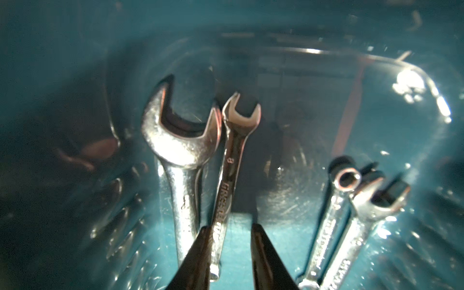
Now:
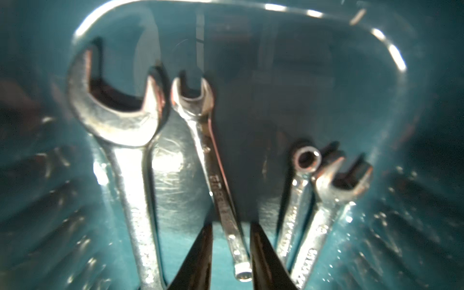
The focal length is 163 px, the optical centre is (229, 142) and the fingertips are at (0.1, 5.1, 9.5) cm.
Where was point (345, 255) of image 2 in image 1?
[378, 267]
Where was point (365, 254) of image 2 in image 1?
[399, 266]
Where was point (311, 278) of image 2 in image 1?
[342, 287]
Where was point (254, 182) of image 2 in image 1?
[294, 196]
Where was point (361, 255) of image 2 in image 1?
[394, 266]
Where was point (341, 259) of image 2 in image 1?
[375, 271]
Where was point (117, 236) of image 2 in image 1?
[164, 242]
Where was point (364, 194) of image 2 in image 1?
[400, 211]
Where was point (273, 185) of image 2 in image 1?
[312, 200]
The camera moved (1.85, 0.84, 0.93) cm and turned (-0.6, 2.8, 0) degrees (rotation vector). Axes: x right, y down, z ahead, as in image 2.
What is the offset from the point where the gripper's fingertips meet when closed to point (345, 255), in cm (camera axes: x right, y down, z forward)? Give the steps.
Match in image 1: (378, 267)
Lens distortion: small
Corrected for the turn = (378, 267) rotated by (0.6, -2.8, 0) degrees = (363, 259)
Disparity in x = 363 − 345 = 18 px
Pixels from centre = 363 − 229 = 134 px
Depth = (focal length × move right − pixels from centre × move ahead) ÷ disparity = (163 × 1.85 − 134 × 0.93) ÷ 18 = (301.55 − 124.62) ÷ 18 = 176.93 ÷ 18 = 9.8 cm
Right of the camera ≈ 7.0 cm
Down from the camera ≈ 6.4 cm
From the fingertips = (right, down, depth) − fingertips = (7.0, 6.4, 9.8) − (0.1, 5.1, 9.5) = (6.9, 1.3, 0.3) cm
Between the fingers? no
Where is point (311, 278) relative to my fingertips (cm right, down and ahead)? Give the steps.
Match in image 1: (342, 287)
Lens distortion: small
Corrected for the turn = (342, 287) rotated by (0.6, -2.8, 0) degrees = (330, 279)
Disparity in x = 330 − 311 = 19 px
Pixels from centre = 330 − 229 = 101 px
Depth = (focal length × move right − pixels from centre × move ahead) ÷ disparity = (163 × 1.85 − 101 × 0.93) ÷ 19 = (301.55 − 93.93) ÷ 19 = 207.62 ÷ 19 = 10.9 cm
Right of the camera ≈ 5.5 cm
Down from the camera ≈ 8.5 cm
From the fingertips = (right, down, depth) − fingertips = (5.5, 8.5, 10.9) − (0.1, 5.1, 9.5) = (5.4, 3.4, 1.4) cm
Between the fingers? no
